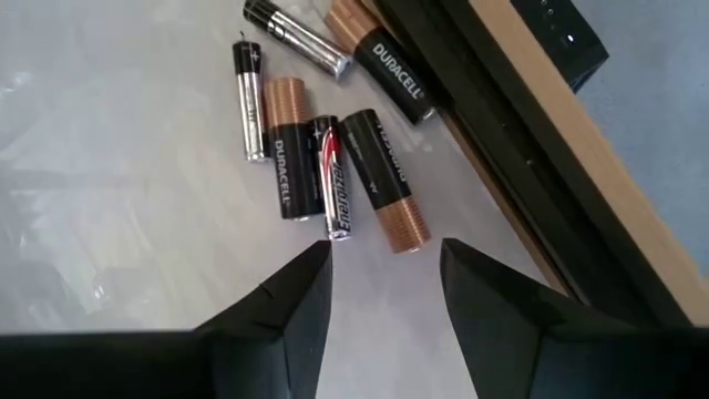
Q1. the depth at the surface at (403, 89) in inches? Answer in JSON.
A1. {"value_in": 4.6}

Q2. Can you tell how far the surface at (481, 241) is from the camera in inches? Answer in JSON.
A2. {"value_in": 4.9}

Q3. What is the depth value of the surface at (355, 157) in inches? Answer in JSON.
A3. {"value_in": 4.8}

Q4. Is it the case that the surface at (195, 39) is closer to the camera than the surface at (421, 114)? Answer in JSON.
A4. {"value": false}

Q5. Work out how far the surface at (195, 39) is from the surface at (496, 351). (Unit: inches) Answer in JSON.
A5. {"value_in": 5.8}

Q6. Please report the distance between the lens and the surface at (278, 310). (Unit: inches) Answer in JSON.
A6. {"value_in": 2.5}

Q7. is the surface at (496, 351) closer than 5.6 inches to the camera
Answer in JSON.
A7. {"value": true}

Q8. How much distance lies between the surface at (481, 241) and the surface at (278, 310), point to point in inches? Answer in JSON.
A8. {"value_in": 3.3}

